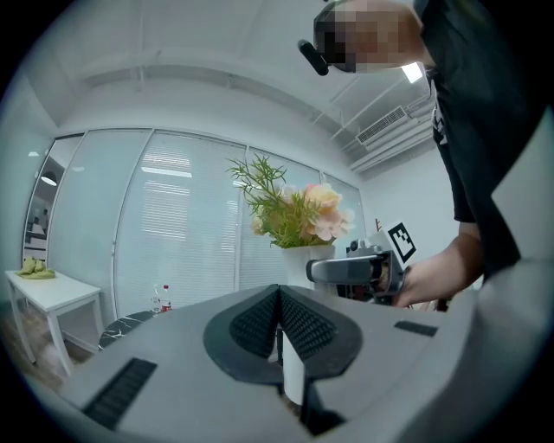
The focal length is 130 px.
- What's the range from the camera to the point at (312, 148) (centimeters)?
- 193.0 cm
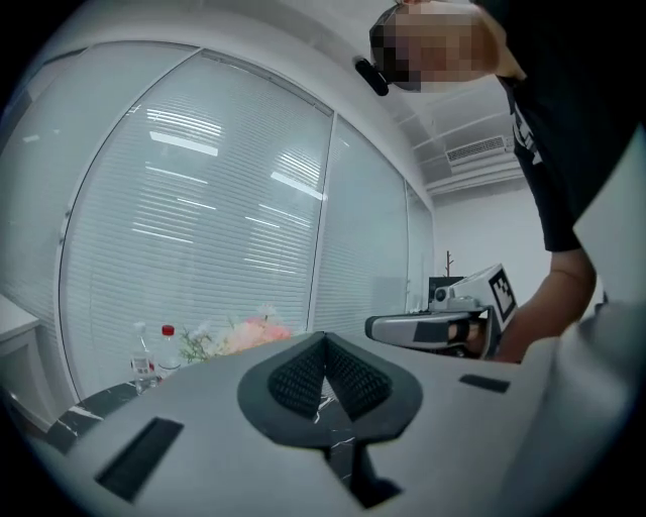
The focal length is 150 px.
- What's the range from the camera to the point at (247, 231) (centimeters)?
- 60.3 cm
